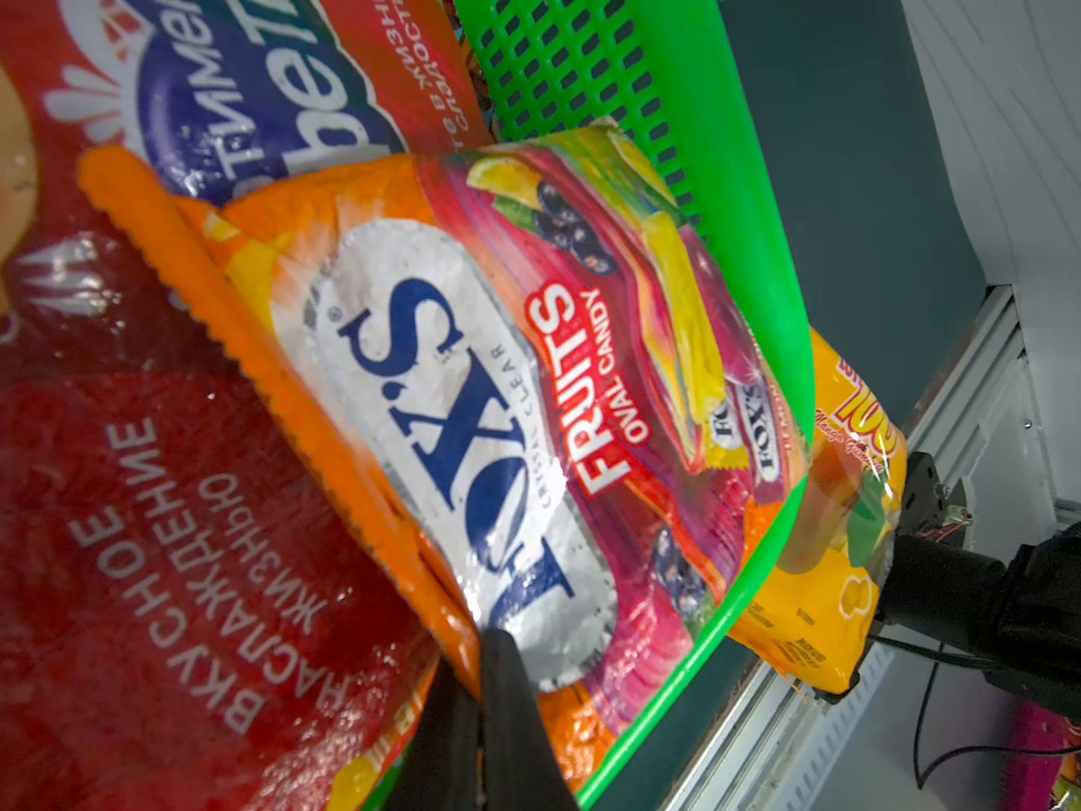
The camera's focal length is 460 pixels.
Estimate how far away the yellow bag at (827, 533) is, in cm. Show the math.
Physical span ≈ 14.3 cm
Edges: (790, 674), (867, 386)
Span in pixels = √((867 - 790)² + (674 - 386)²) = 298 px
Depth = focal length · physical span / span in pixels = 460 · 14.3 / 298 = 22.1 cm
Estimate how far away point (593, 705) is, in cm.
8.6
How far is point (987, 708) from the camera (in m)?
0.474
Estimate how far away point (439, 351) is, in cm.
8.1
